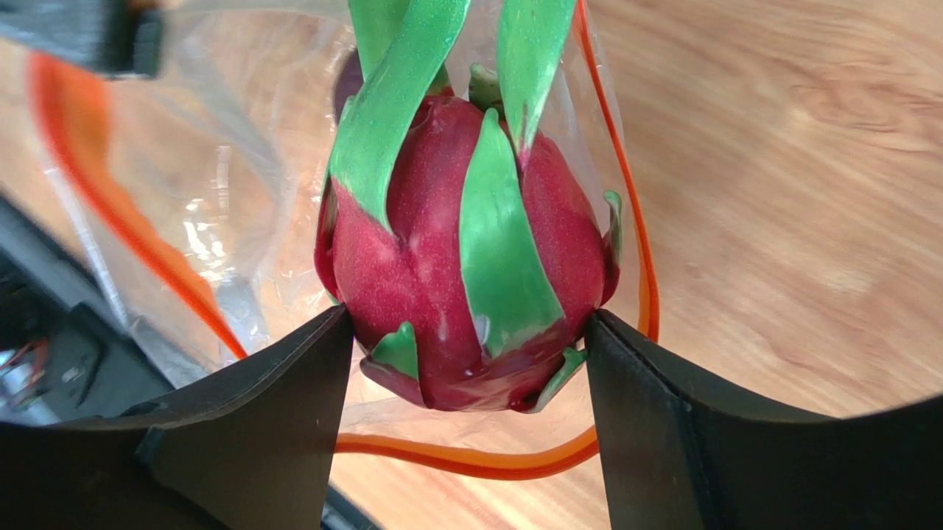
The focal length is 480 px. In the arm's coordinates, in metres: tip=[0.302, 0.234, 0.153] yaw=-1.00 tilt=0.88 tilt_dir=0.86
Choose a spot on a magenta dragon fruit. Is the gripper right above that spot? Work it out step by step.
Magenta dragon fruit: pixel (465, 248)
Going straight down, the gripper lands at: (463, 317)
Gap right in the image ≈ 0.013 m
Gap up in the image ≈ 0.022 m
Image right, in the arm's axes = (cos(yaw), sin(yaw)) = (cos(-1.00), sin(-1.00)) = (0.540, -0.841)
Image up, in the arm's axes = (-sin(yaw), cos(yaw)) = (0.841, 0.540)
Move = gap right × image right + gap up × image up = 0.013 × (0.540, -0.841) + 0.022 × (0.841, 0.540) = (0.026, 0.001) m
Target = tip + move = (0.302, 0.234) + (0.026, 0.001) = (0.328, 0.235) m
Length of the move = √(0.026² + 0.001²) = 0.026 m
Lined up (within 0.02 m)? 0.026 ≥ 0.02, so no
